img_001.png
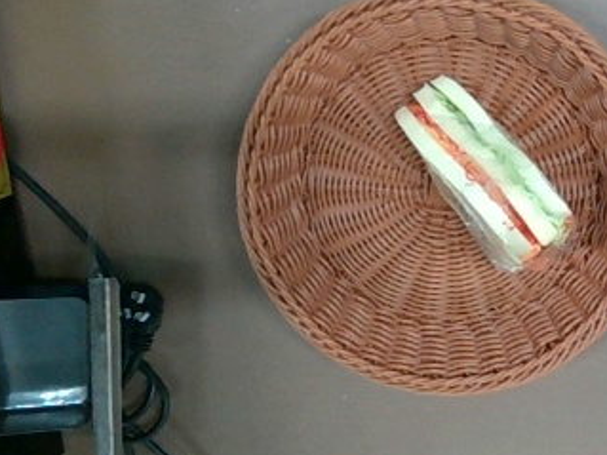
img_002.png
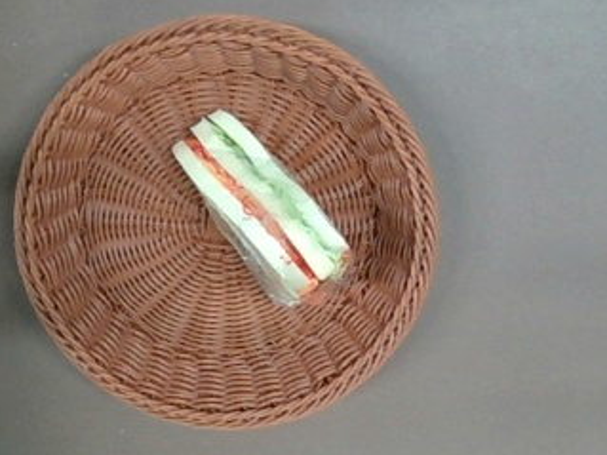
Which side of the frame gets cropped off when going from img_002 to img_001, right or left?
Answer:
right
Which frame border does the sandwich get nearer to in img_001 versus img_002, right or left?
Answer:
right
